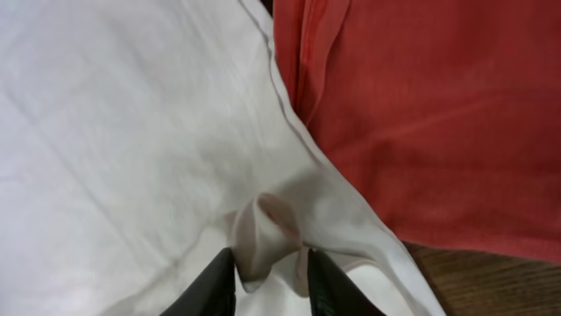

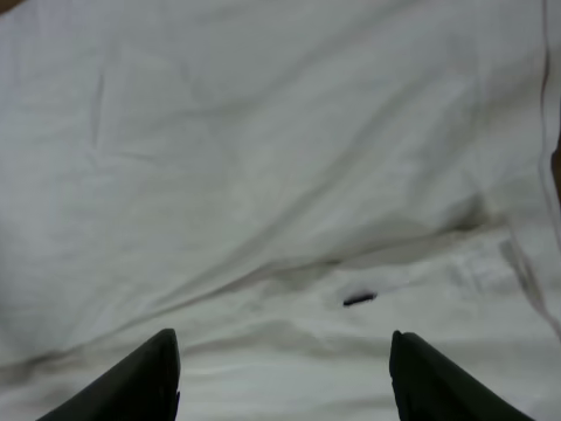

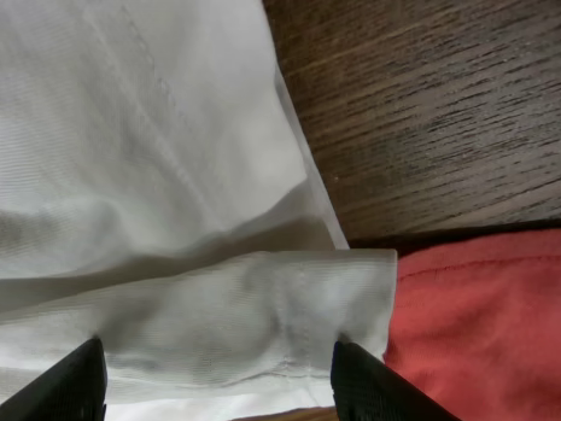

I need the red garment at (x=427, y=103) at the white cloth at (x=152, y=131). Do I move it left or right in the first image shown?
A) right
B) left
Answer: B)
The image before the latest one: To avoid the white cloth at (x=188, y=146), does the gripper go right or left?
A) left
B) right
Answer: B)
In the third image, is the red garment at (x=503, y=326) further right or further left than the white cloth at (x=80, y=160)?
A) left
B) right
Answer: B)
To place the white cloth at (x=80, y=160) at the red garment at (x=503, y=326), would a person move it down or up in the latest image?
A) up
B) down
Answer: B)
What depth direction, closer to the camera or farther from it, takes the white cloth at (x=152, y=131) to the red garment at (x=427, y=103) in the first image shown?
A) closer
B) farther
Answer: A)
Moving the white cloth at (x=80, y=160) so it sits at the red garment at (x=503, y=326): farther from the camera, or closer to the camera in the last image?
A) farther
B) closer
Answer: A)
